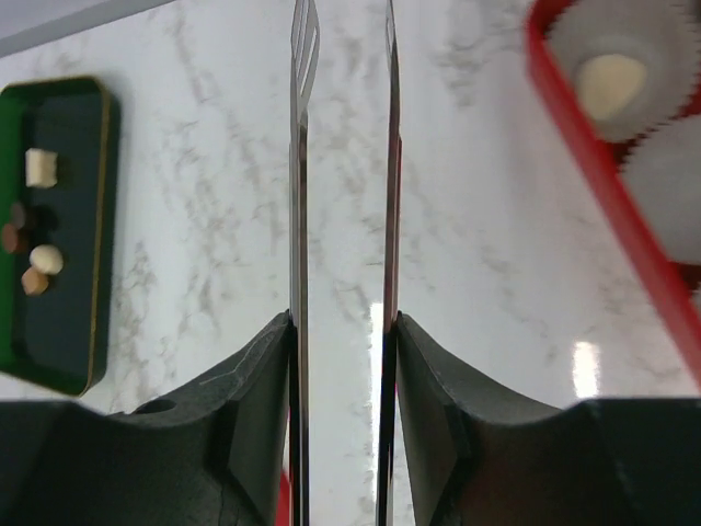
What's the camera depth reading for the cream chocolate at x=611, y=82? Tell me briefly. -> Somewhere near 234 mm.
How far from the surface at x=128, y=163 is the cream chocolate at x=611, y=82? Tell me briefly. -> Roughly 403 mm in a straight line.
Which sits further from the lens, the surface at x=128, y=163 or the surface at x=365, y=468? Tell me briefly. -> Farther: the surface at x=128, y=163
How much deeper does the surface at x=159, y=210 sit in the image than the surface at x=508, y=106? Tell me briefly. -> Approximately 124 mm.
